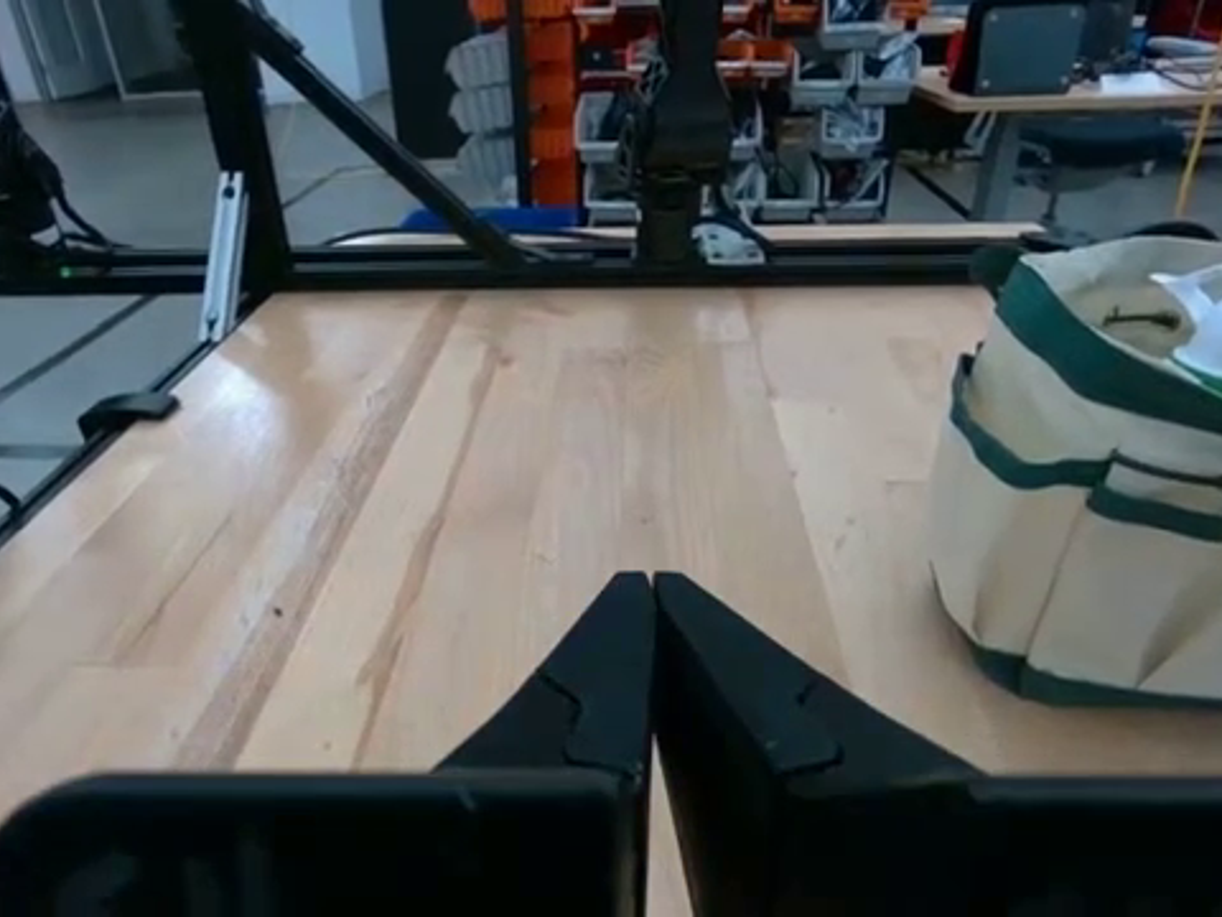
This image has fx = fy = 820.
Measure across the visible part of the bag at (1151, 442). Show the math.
True size ~ 18.7 cm
Edges: (1151, 238), (1151, 701)
Apparent size = 701 - 238 = 463 px
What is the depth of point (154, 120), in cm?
532.2
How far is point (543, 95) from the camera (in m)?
2.553
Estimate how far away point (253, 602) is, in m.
0.388
